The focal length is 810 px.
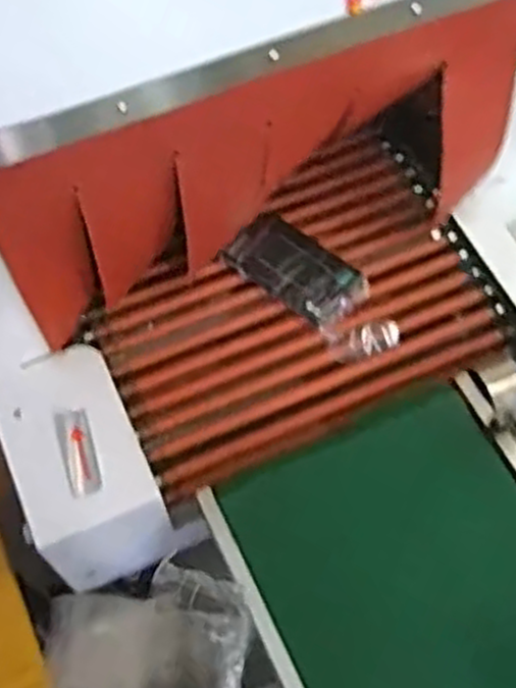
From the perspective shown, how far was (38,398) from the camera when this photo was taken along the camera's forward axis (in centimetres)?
78.7

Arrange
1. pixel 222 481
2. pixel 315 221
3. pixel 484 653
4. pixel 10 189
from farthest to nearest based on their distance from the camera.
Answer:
pixel 315 221, pixel 222 481, pixel 484 653, pixel 10 189

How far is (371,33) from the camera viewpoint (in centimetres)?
66.6

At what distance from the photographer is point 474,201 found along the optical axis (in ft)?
2.922

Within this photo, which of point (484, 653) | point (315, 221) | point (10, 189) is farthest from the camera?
point (315, 221)

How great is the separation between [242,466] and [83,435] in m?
0.164

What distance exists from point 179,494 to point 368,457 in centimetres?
19.6

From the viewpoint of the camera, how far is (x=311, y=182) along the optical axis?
3.088 ft

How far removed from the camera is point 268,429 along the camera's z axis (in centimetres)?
81.8

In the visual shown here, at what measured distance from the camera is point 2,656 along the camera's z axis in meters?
0.761

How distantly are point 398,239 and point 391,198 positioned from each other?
5.9 cm

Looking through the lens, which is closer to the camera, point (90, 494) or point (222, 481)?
point (90, 494)

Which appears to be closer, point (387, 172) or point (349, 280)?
point (349, 280)

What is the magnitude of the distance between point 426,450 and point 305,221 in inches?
11.35

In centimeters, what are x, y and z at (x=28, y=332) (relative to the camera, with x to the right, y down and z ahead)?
(-22.0, -1.0, 78.0)

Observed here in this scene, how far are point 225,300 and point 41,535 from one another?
0.304m

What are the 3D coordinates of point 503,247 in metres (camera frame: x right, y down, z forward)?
(0.261, -0.101, 0.872)

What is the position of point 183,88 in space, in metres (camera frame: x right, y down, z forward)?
(-0.057, -0.193, 0.635)

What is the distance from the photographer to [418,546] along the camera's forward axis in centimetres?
80.1

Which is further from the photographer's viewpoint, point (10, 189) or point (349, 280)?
point (349, 280)

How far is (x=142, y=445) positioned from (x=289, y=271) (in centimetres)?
24.1

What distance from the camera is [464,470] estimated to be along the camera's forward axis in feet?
2.603

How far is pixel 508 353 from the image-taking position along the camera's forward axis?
84.3 cm
